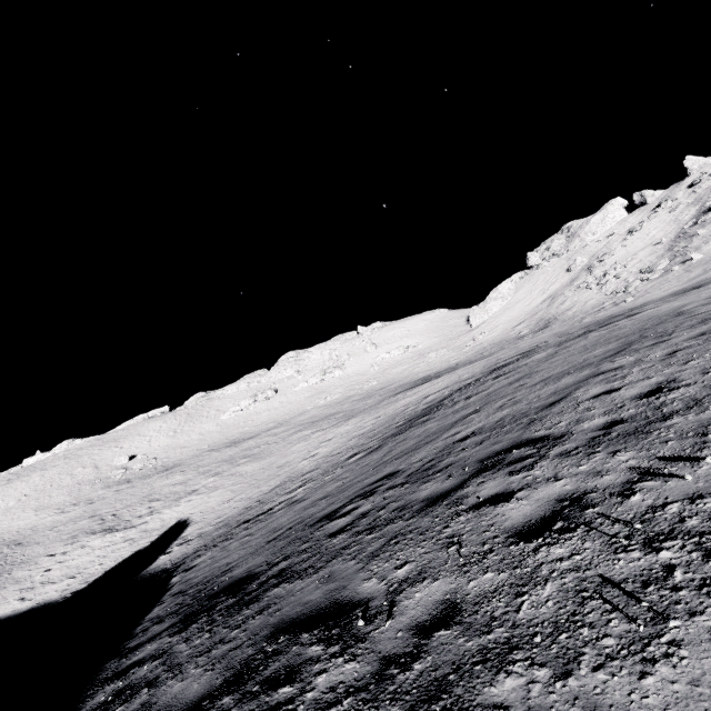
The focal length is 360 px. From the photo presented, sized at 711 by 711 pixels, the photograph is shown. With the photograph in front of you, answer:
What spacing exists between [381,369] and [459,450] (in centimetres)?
6368

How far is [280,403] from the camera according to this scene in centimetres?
7219

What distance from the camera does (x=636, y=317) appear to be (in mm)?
19016

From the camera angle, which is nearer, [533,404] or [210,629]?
[210,629]

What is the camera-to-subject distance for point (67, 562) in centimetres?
2844

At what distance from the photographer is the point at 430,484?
6.48m

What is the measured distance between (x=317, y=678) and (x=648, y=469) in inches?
143

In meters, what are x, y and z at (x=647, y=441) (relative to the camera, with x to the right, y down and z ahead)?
(3.45, 1.02, 4.20)

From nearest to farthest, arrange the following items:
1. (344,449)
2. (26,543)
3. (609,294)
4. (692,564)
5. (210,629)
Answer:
(692,564) → (210,629) → (344,449) → (26,543) → (609,294)

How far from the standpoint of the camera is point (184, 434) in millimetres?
67250

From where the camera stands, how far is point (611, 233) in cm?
5756

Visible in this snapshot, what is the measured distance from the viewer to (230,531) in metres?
18.6

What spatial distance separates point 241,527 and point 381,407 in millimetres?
19229

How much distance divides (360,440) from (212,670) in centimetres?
2027

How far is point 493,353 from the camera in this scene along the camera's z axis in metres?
42.8

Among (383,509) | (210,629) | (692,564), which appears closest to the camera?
(692,564)

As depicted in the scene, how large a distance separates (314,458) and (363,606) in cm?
2516

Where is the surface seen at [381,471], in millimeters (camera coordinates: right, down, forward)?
(785, 3493, 10695)

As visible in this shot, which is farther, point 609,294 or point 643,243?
point 643,243

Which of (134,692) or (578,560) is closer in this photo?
(578,560)

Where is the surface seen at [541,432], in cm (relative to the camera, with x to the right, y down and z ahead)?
(328, 136, 626)

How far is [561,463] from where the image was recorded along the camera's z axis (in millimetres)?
4625

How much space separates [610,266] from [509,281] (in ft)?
89.7
